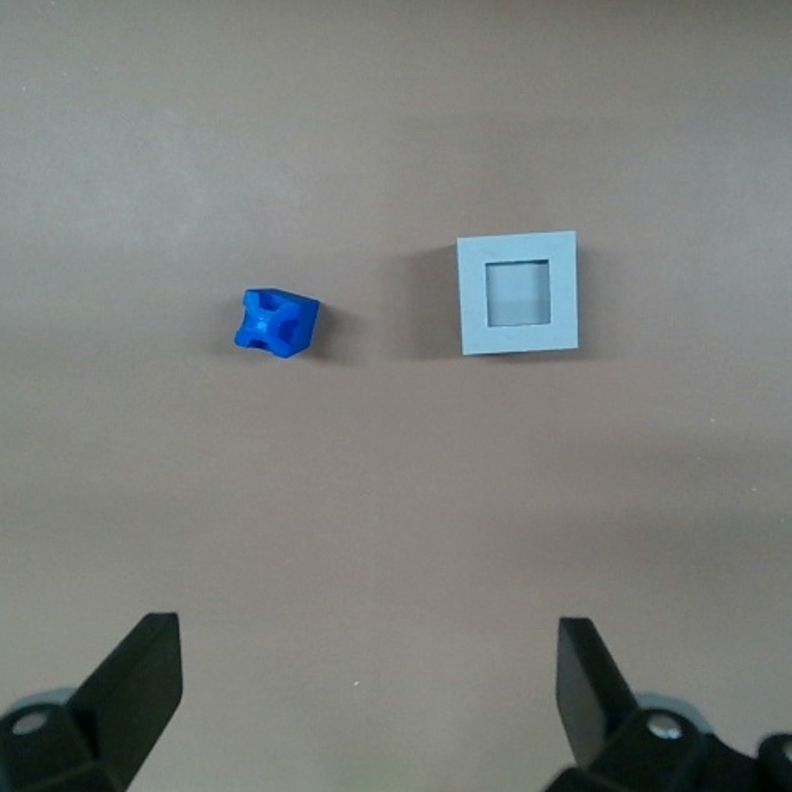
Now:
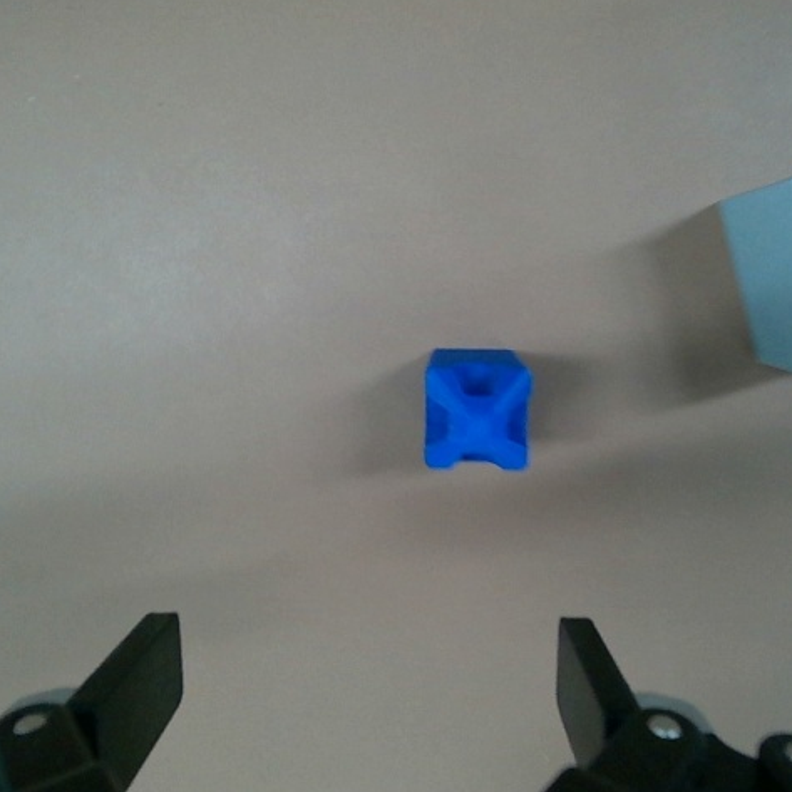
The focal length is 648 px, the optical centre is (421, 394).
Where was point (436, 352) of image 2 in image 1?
[271, 289]
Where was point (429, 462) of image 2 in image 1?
[236, 341]
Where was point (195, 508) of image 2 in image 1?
[105, 349]
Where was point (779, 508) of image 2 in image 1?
[456, 435]
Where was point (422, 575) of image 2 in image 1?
[236, 424]
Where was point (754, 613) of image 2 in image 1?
[429, 496]
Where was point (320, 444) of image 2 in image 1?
[192, 328]
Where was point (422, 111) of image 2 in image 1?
[297, 146]
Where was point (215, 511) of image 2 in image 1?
[117, 354]
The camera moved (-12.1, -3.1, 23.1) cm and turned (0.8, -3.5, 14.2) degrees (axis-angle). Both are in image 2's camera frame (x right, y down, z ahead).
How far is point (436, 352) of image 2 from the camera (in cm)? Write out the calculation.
In image 1: (271, 289)
Lens distortion: small
Corrected for the turn = (271, 289) rotated by (-0.8, 3.5, -14.2) degrees = (292, 334)
Parallax in x = 292 - 436 = -144 px
Pixels from centre = 292 - 421 = -129 px
Depth = (focal length × move right - pixels from centre × move ahead) / parallax = (648 × (-12.1) - (-129) × 23.1) / (-144) = (-7840.8 - (-2979.9)) / (-144) = -4860.9 / (-144) = 33.8 cm
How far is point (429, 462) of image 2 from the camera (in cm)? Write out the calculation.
In image 1: (236, 341)
Lens distortion: small
Corrected for the turn = (236, 341) rotated by (-0.8, 3.5, -14.2) degrees = (272, 392)
Parallax in x = 272 - 429 = -157 px
Pixels from centre = 272 - 421 = -149 px
Depth = (focal length × move right - pixels from centre × move ahead) / parallax = (648 × (-12.1) - (-149) × 23.1) / (-157) = (-7840.8 - (-3441.9)) / (-157) = -4398.9 / (-157) = 28.0 cm
